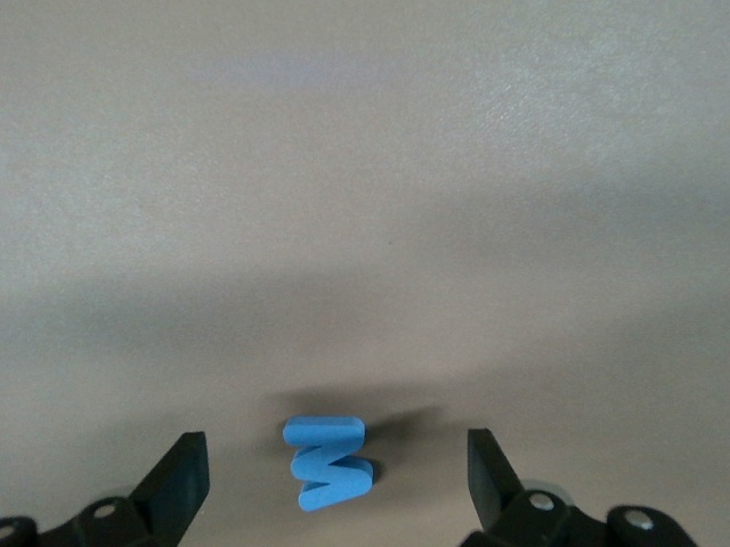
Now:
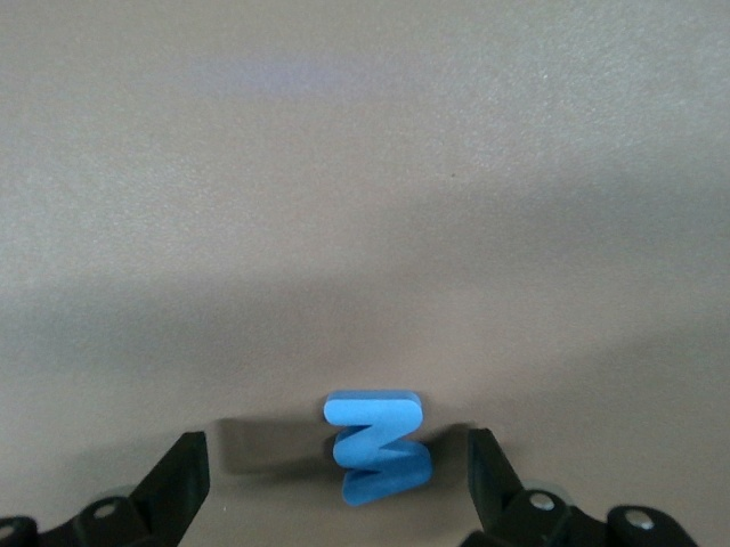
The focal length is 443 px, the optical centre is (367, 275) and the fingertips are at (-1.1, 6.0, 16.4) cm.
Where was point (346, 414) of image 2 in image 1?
[300, 436]
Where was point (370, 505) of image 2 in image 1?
[321, 510]
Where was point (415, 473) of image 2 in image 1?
[359, 485]
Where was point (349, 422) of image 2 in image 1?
[303, 443]
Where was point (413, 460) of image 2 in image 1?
[357, 475]
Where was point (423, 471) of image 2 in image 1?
[366, 483]
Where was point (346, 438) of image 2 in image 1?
[301, 455]
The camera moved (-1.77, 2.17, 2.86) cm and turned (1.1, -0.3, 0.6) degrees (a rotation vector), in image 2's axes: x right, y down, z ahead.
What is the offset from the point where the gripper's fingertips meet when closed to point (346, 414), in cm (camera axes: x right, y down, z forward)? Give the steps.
In image 1: (300, 436)
Lens distortion: small
Corrected for the turn = (300, 436) rotated by (-1.1, 0.3, -0.6) degrees = (304, 446)
Disparity in x = 304 - 346 = -42 px
Pixels from centre = 304 - 367 = -63 px
Depth = (focal length × move right - pixels from centre × move ahead) / disparity = (443 × (-1.77) - (-63) × 2.86) / (-42) = (-784.11 - (-180.18)) / (-42) = -603.93 / (-42) = 14.4 cm
Right of the camera = (x - centre x) × depth / focal length = (346 - 367) × 14.4 / 443 = -0.7 cm
Down from the camera = (y - centre y) × depth / focal length = (414 - 275) × 14.4 / 443 = 4.5 cm
Offset = (right, down, depth) - fingertips = (-0.7, 4.5, 14.4) - (-1.1, 6.0, 16.4) = (0.4, -1.5, -2.0) cm
Between the fingers? maybe
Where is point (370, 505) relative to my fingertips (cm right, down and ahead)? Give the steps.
In image 1: (321, 510)
Lens distortion: small
Corrected for the turn = (321, 510) rotated by (-1.1, 0.3, -0.6) degrees = (325, 521)
Disparity in x = 325 - 370 = -45 px
Pixels from centre = 325 - 367 = -42 px
Depth = (focal length × move right - pixels from centre × move ahead) / disparity = (443 × (-1.77) - (-42) × 2.86) / (-45) = (-784.11 - (-120.12)) / (-45) = -663.99 / (-45) = 14.8 cm
Right of the camera = (x - centre x) × depth / focal length = (370 - 367) × 14.8 / 443 = 0.1 cm
Down from the camera = (y - centre y) × depth / focal length = (505 - 275) × 14.8 / 443 = 7.7 cm
Offset = (right, down, depth) - fingertips = (0.1, 7.7, 14.8) - (-1.1, 6.0, 16.4) = (1.2, 1.7, -1.6) cm
Between the fingers? maybe
